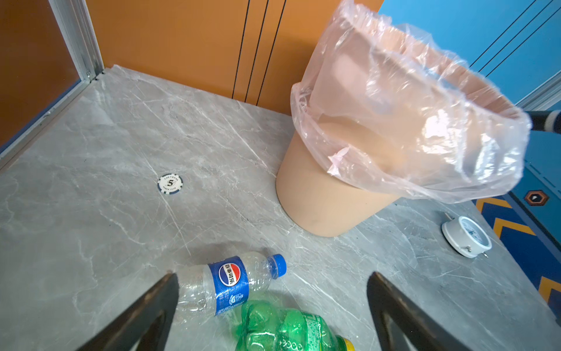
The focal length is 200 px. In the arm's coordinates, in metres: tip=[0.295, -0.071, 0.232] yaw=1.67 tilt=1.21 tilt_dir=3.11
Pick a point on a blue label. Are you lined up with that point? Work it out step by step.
Blue label: at (228, 269)
Spot straight below the gripper: (214, 332)
Offset right in the picture ≈ 0.000 m
Offset up in the picture ≈ 0.054 m
Picture right, in the arm's axes = (cos(yaw), sin(yaw)) = (cos(1.67), sin(1.67)) = (-0.099, 0.995)
Picture up, in the arm's axes = (-sin(yaw), cos(yaw)) = (-0.995, -0.099)
Move = offset right × picture right + offset up × picture up = 0.000 × (-0.099, 0.995) + 0.054 × (-0.995, -0.099) = (-0.054, -0.005) m
New position = tip + move = (0.295, -0.071) + (-0.054, -0.005) = (0.241, -0.076) m
Length of the move = √((-0.054)² + (-0.005)²) = 0.054 m
Lined up (within 0.02 m)? 0.054 ≥ 0.02, so no
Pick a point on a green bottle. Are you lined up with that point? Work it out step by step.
Green bottle: at (275, 329)
Spot straight below the gripper: (214, 332)
Offset right in the picture ≈ 0.057 m
Offset up in the picture ≈ -0.003 m
Picture right, in the arm's axes = (cos(yaw), sin(yaw)) = (cos(1.67), sin(1.67)) = (-0.099, 0.995)
Picture up, in the arm's axes = (-sin(yaw), cos(yaw)) = (-0.995, -0.099)
Move = offset right × picture right + offset up × picture up = 0.057 × (-0.099, 0.995) + (-0.003) × (-0.995, -0.099) = (-0.003, 0.057) m
New position = tip + move = (0.295, -0.071) + (-0.003, 0.057) = (0.292, -0.014) m
Length of the move = √((-0.003)² + 0.057²) = 0.057 m
Lined up (within 0.02 m)? 0.057 ≥ 0.02, so no
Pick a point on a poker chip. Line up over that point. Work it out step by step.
Poker chip: at (170, 182)
Spot straight below the gripper: (214, 332)
Offset right in the picture ≈ -0.112 m
Offset up in the picture ≈ 0.196 m
Picture right, in the arm's axes = (cos(yaw), sin(yaw)) = (cos(1.67), sin(1.67)) = (-0.099, 0.995)
Picture up, in the arm's axes = (-sin(yaw), cos(yaw)) = (-0.995, -0.099)
Move = offset right × picture right + offset up × picture up = -0.112 × (-0.099, 0.995) + 0.196 × (-0.995, -0.099) = (-0.184, -0.131) m
New position = tip + move = (0.295, -0.071) + (-0.184, -0.131) = (0.111, -0.202) m
Length of the move = √((-0.184)² + (-0.131)²) = 0.226 m
Lined up to begin with (within 0.02 m)? 0.226 ≥ 0.02, so no
